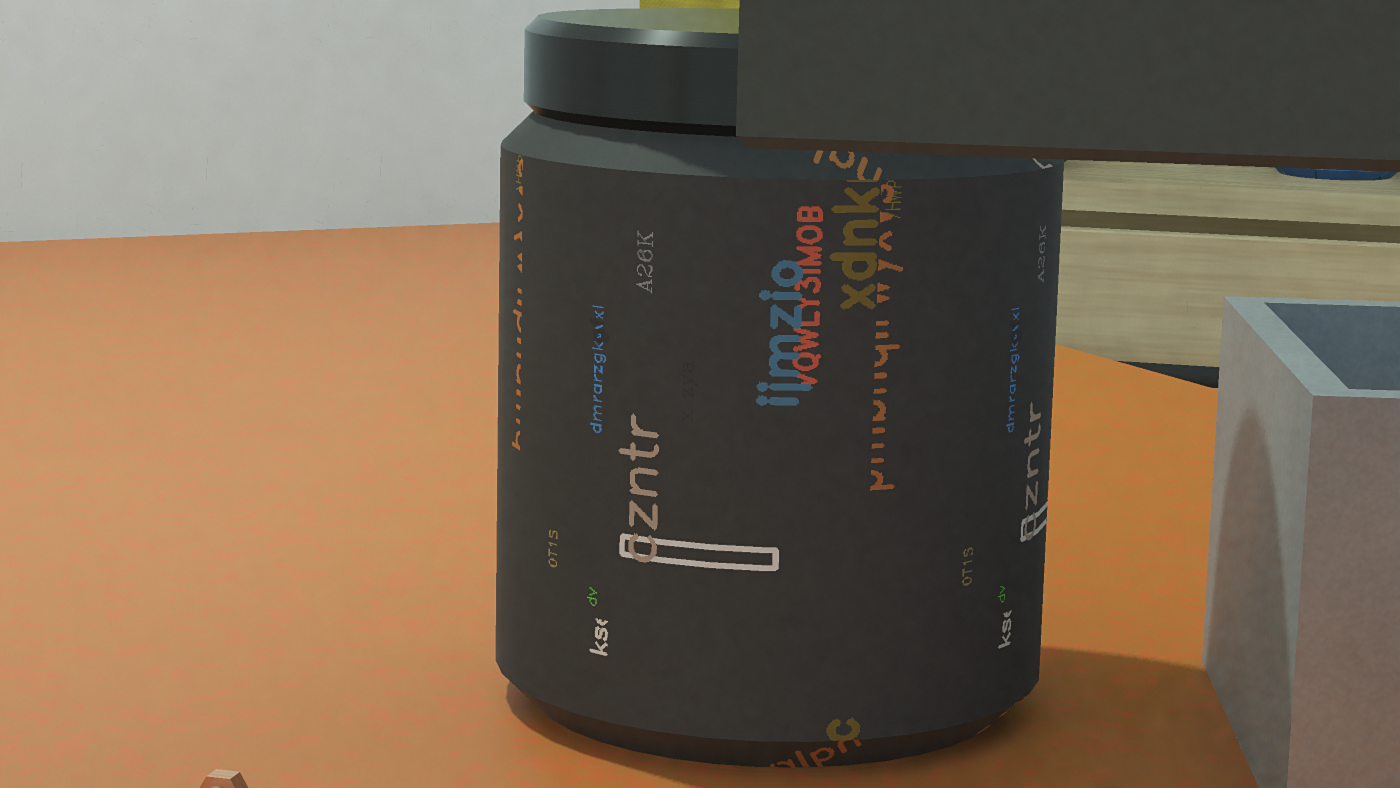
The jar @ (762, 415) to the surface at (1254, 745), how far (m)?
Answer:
0.092 m.
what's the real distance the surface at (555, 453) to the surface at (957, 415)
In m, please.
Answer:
0.061 m.
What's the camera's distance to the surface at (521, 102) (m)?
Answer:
1.033 m.
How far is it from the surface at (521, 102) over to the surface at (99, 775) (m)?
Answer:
0.657 m.
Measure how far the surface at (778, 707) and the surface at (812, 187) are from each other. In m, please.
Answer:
0.077 m.
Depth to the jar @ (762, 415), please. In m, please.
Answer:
0.392 m.
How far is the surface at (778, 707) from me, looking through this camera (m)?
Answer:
0.400 m.
